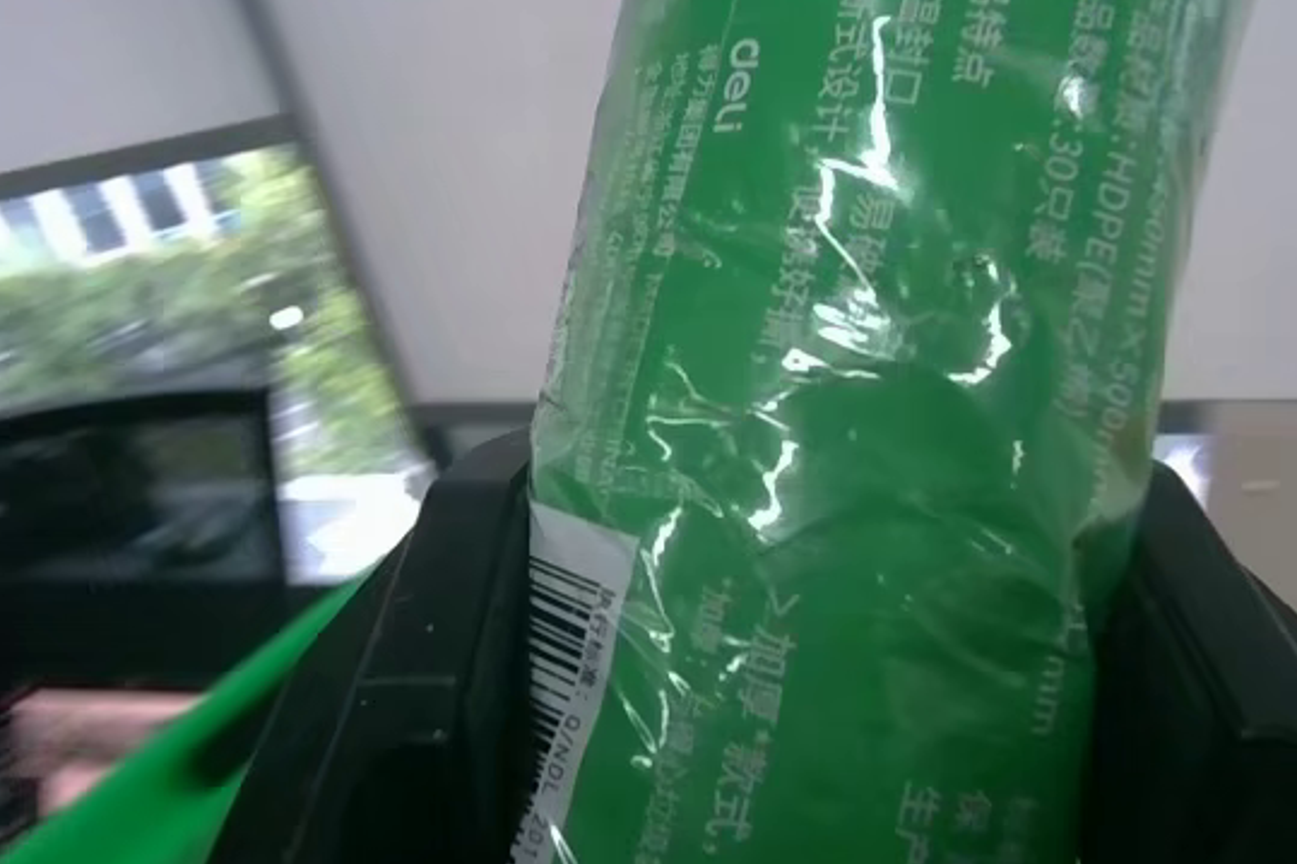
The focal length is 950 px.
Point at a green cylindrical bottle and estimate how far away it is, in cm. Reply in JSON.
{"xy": [850, 407], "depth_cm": 6.1}
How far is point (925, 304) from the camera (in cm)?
6.1
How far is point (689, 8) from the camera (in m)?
0.067
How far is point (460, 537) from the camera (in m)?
0.069
